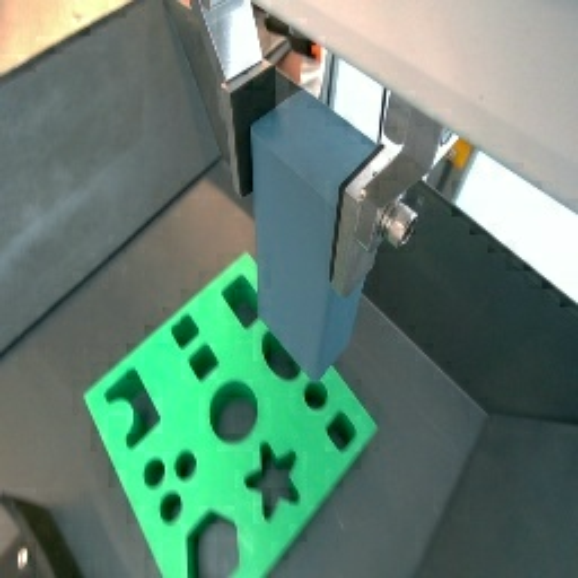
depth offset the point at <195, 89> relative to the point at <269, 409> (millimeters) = 192
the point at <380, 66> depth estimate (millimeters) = 77
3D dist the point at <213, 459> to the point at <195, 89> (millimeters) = 439
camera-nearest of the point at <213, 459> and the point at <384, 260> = point at <213, 459>
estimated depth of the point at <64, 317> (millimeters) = 477
